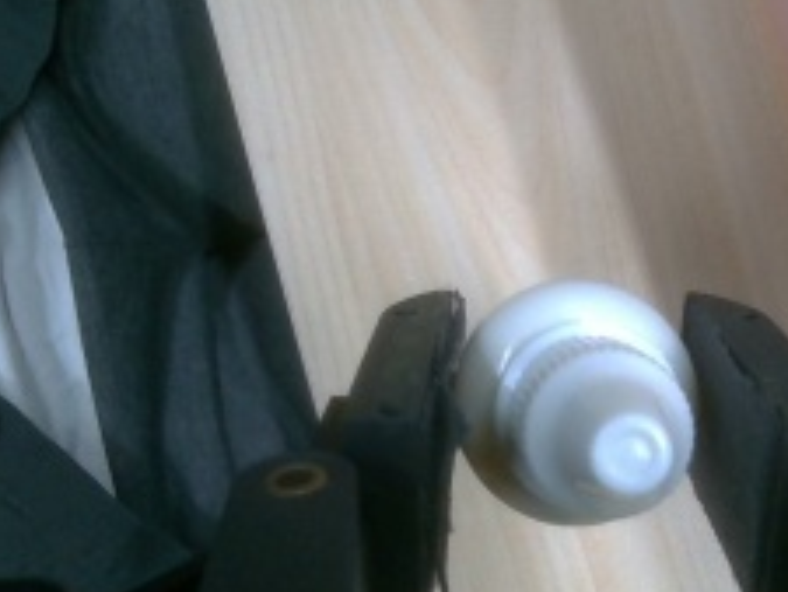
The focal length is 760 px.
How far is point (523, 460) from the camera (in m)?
0.082
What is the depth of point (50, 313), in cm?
26.8
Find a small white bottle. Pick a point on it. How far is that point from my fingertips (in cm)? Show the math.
Where the fingertips would meet: at (555, 360), depth ≈ 11.2 cm
Small white bottle: at (576, 373), depth ≈ 8.1 cm
Ahead = object depth - fingertip depth = 8.1 - 11.2 = -3.1 cm
Right of the fingertips ≈ 0.0 cm
Down from the fingertips ≈ -0.1 cm
Straight-line distance = √(ahead² + right² + down²) = √((-3.1)² + 0.0² + (-0.1)²) = 3.1 cm
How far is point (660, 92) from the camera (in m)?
0.185
